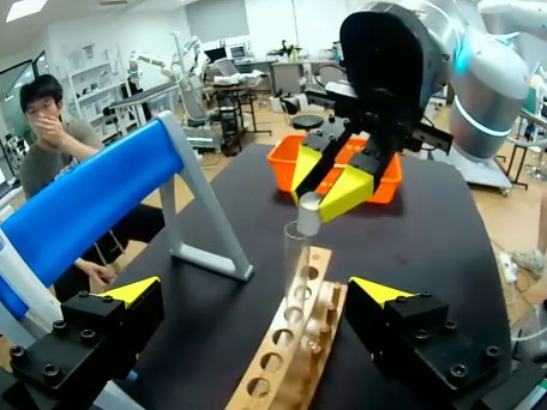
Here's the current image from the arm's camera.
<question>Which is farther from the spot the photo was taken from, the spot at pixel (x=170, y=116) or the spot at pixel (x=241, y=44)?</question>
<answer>The spot at pixel (x=241, y=44) is further.</answer>
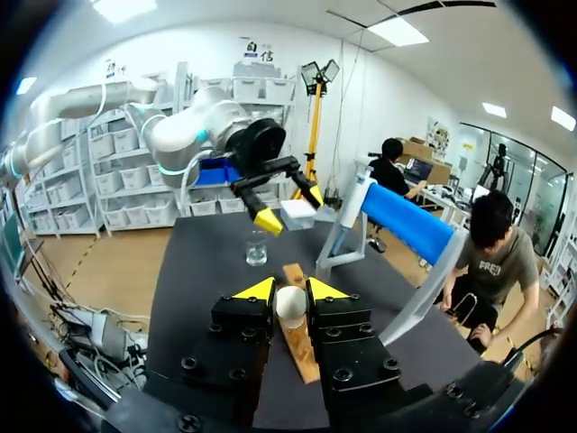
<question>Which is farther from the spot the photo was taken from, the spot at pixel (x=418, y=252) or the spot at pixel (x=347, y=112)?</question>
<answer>The spot at pixel (x=347, y=112) is further.</answer>
